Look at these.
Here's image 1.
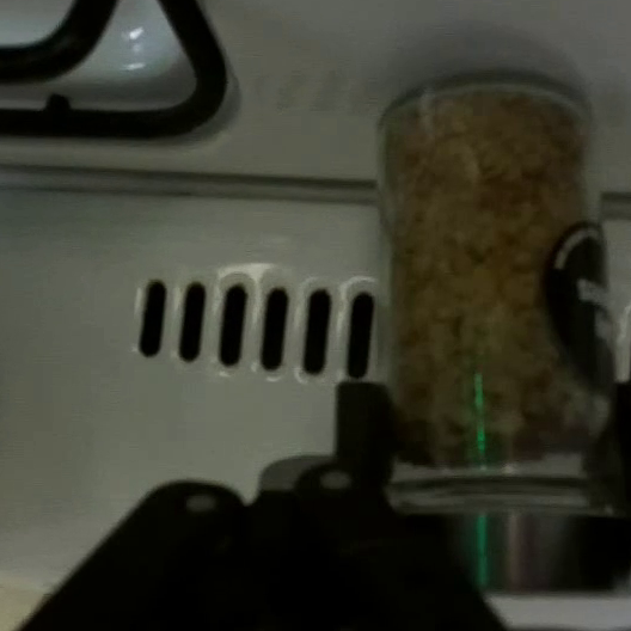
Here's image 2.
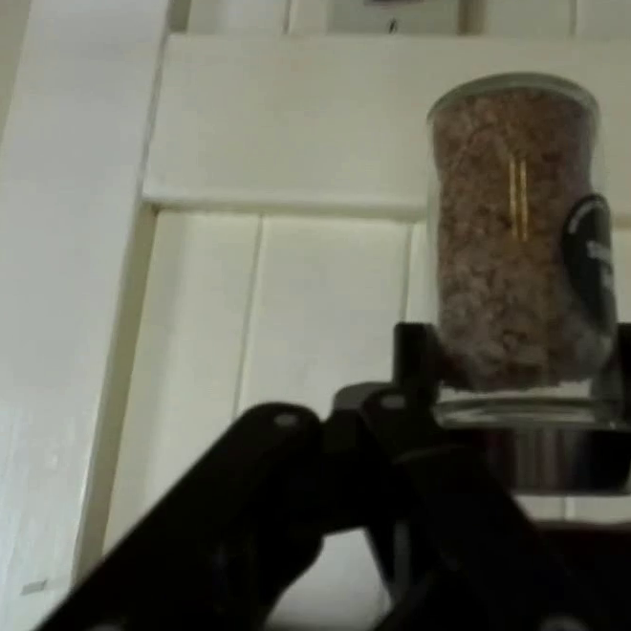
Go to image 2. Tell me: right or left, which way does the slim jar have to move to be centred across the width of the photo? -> Left
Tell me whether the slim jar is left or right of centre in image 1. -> Right
